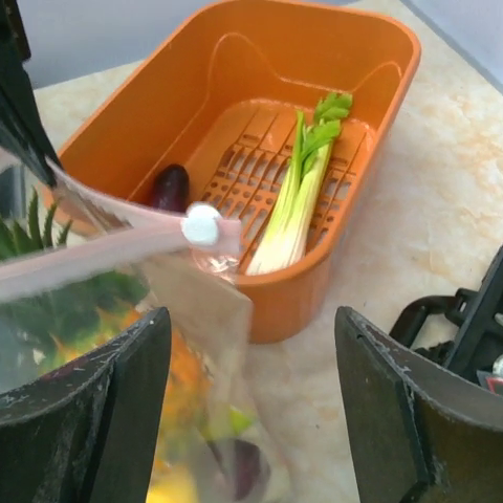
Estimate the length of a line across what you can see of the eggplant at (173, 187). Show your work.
Physical size: about 4.2 cm
Endpoints: (153, 184), (188, 190)
Apparent size = sqrt((188 - 153)^2 + (190 - 184)^2) = 36 px
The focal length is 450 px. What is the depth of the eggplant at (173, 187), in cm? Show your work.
Distance = focal length * physical size / apparent size = 450 * 4.2 / 36 = 52.5 cm
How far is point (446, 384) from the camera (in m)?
0.088
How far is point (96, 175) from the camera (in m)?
0.470
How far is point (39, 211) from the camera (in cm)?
27.7
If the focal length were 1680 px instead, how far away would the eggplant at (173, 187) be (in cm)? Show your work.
Distance = focal length * physical size / apparent size = 1680 * 4.2 / 36 = 196.0 cm
